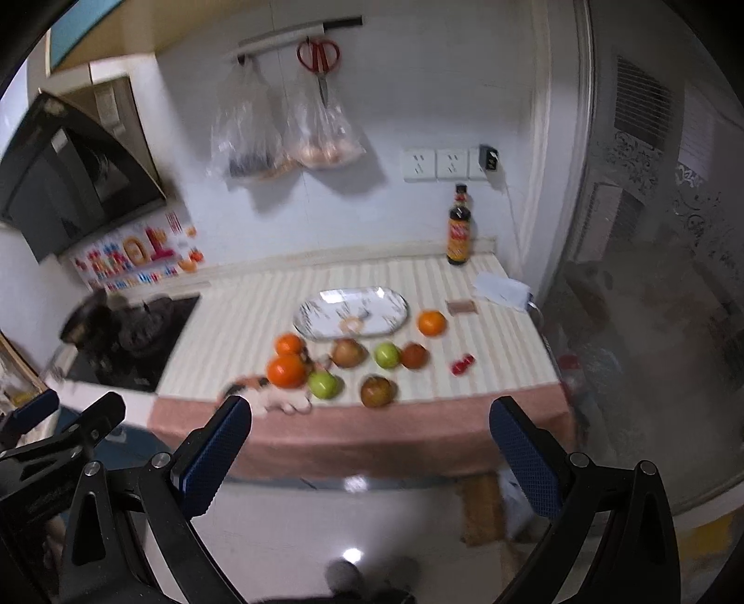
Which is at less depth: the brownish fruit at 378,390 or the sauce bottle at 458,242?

the brownish fruit

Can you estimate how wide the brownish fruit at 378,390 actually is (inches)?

2.7 inches

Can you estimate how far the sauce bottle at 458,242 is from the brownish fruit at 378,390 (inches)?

19.3 inches

